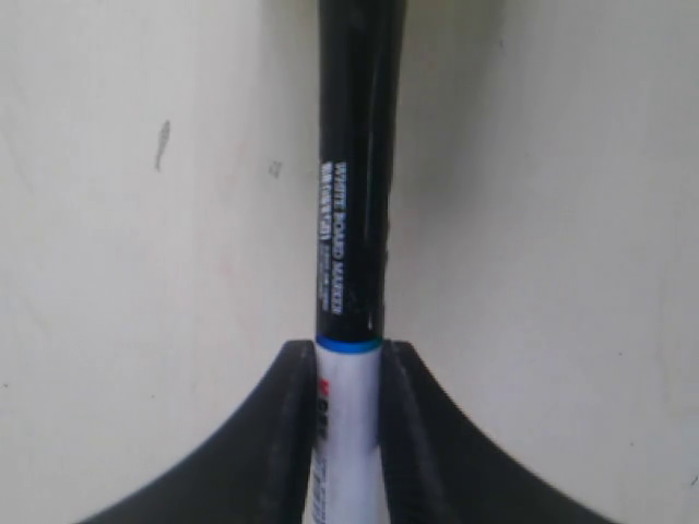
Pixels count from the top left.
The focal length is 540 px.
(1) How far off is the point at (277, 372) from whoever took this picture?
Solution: approximately 9.9 cm
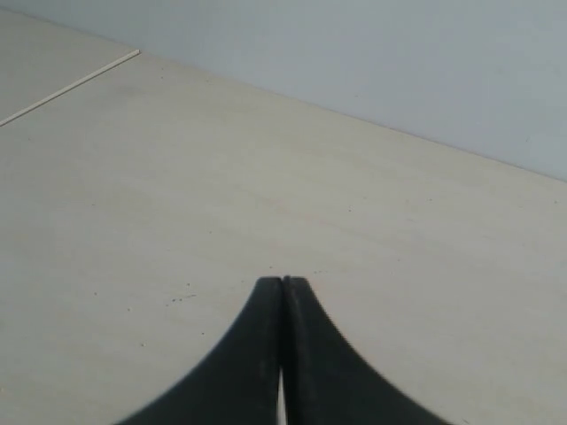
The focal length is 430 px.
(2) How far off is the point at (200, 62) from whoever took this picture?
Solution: approximately 70.5 cm
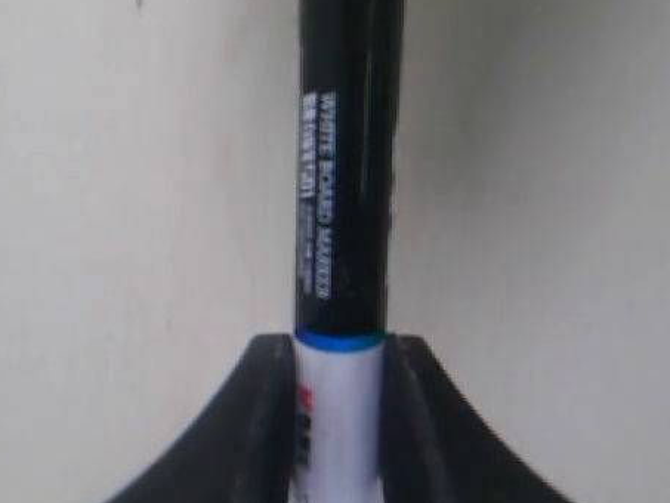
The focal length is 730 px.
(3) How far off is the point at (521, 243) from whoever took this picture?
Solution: approximately 14.4 cm
